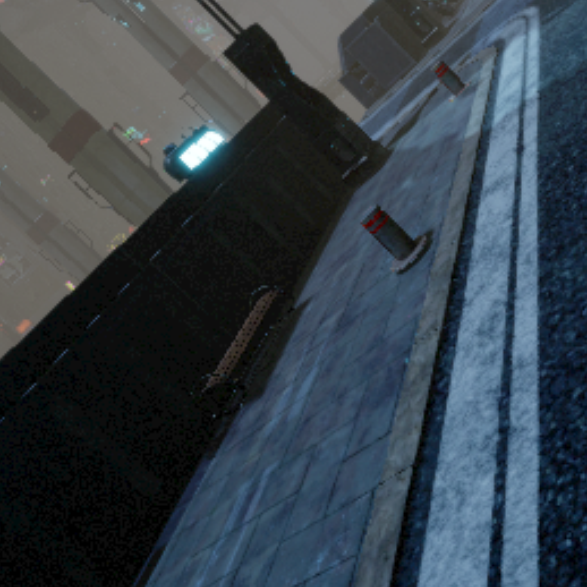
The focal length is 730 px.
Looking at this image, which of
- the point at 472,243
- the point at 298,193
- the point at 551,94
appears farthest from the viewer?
the point at 298,193

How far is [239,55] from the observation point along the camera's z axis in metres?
11.0

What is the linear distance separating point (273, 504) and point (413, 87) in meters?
12.3

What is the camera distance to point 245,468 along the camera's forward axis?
6.29 metres

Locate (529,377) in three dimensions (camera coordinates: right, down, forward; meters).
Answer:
(1.23, 0.41, 3.75)

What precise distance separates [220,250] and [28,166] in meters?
76.0

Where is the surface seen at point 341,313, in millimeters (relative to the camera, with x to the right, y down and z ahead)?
(501, 154, 7282)

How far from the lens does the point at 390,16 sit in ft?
62.8

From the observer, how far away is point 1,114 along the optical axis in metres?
81.8

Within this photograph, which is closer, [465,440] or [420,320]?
[465,440]

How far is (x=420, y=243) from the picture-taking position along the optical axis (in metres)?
6.61

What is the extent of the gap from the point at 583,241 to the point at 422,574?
2.10m

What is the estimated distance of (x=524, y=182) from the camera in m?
5.78

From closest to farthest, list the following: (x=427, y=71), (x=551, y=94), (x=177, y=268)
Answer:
(x=551, y=94) < (x=177, y=268) < (x=427, y=71)

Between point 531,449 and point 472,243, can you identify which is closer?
point 531,449

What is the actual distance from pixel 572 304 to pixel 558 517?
1345mm

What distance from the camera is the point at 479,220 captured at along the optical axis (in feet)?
20.0

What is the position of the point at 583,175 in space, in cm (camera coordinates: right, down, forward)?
(208, -85, 493)

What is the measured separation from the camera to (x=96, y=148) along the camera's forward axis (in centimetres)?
2914

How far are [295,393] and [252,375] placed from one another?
1714 millimetres

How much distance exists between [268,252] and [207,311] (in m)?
1.63

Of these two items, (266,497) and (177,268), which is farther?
(177,268)

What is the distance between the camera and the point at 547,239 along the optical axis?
15.4 ft
